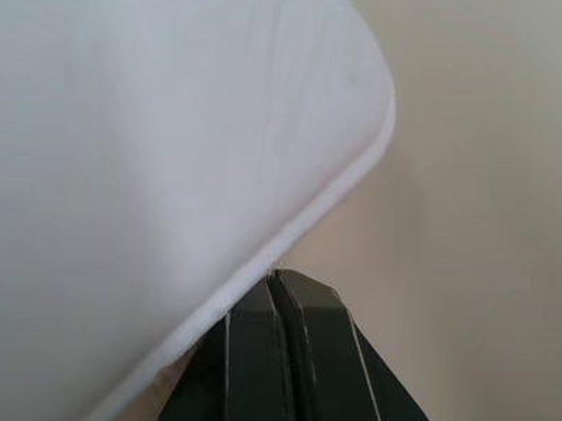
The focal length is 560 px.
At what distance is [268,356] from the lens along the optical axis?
66mm

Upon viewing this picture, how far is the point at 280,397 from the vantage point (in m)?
0.061

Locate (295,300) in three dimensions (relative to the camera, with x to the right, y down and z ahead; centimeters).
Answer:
(0.2, 1.2, 7.3)

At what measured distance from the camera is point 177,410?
0.195ft

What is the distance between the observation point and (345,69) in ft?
0.293

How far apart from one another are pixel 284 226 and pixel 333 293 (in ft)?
0.037

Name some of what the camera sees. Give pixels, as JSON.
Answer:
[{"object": "box", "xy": [48, 170]}]

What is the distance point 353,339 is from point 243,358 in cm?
1.4

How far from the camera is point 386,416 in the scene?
0.061m

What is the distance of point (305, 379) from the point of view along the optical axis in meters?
0.063

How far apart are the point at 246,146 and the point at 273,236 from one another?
0.013m

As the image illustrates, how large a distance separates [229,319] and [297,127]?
30 mm

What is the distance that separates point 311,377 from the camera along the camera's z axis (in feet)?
0.205

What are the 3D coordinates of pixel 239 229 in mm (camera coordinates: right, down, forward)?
(-6, 3, 73)

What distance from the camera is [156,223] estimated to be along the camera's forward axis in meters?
0.070
